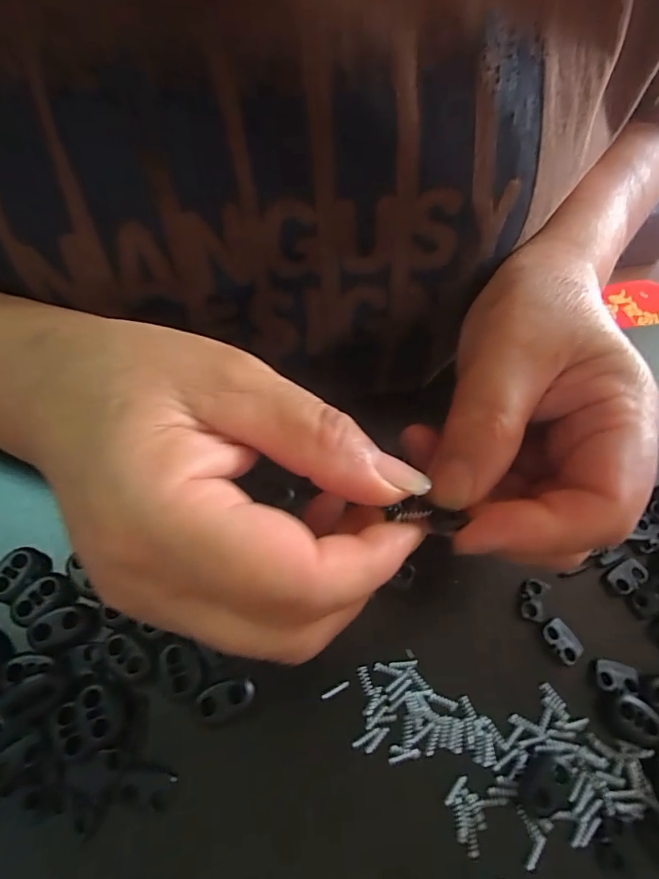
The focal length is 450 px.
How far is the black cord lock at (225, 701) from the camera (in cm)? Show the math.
Edge pixels: (199, 713), (254, 686)
Real size ≈ 2.3 cm
Size in the image = √((254 - 199)² + (713 - 686)²) = 61 px
Depth = focal length × real size / size in the image = 450 × 2.3 / 61 = 17.0 cm
